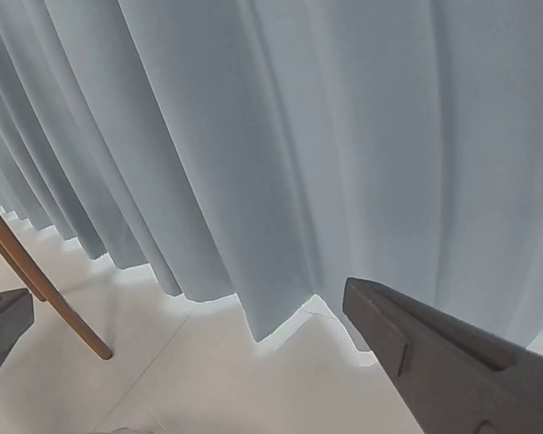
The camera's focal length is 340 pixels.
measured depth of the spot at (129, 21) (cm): 29.7
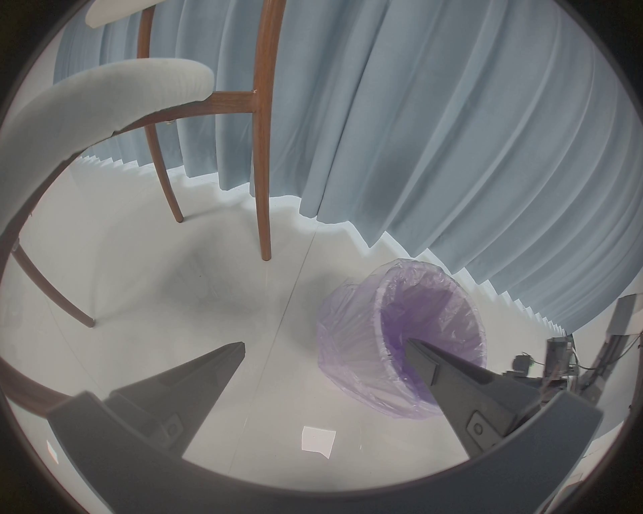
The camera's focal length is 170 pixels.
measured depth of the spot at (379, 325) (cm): 19.1
